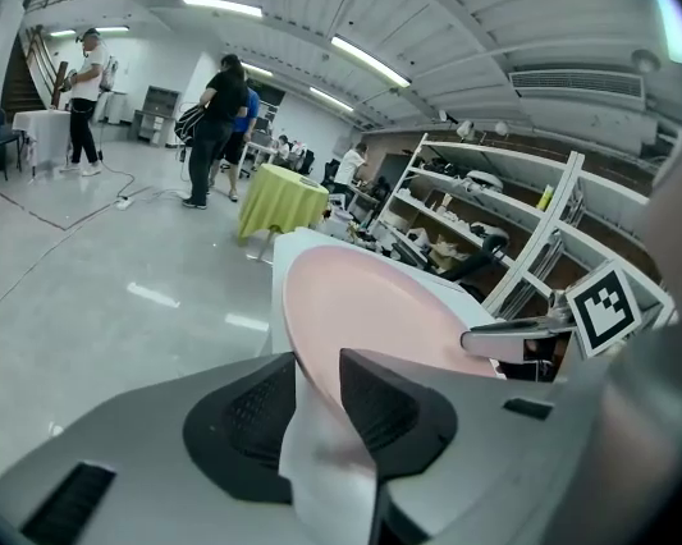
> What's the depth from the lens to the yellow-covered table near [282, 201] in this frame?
roughly 1.254 m
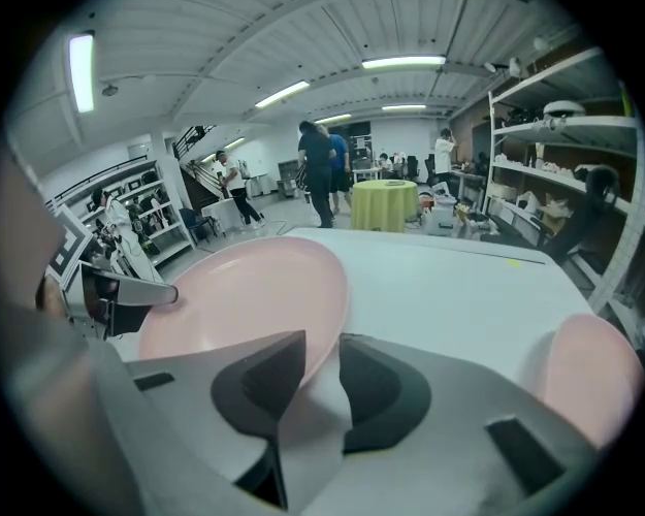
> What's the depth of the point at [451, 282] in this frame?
roughly 0.163 m
